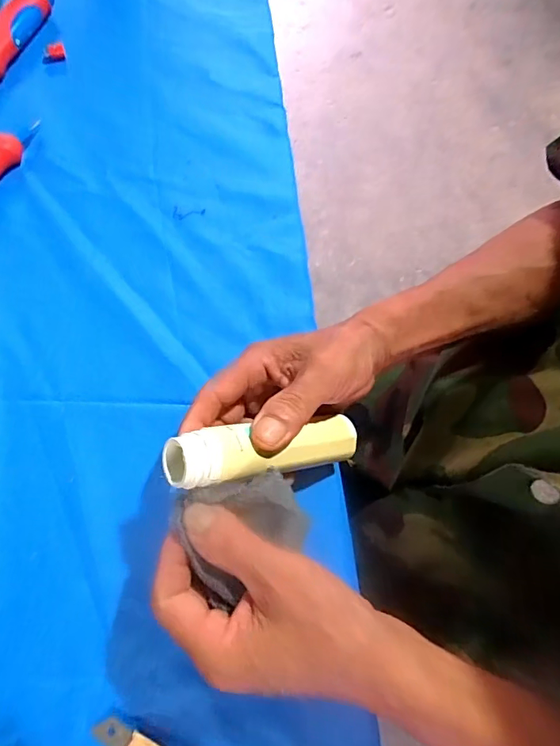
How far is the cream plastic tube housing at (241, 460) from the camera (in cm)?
29.4
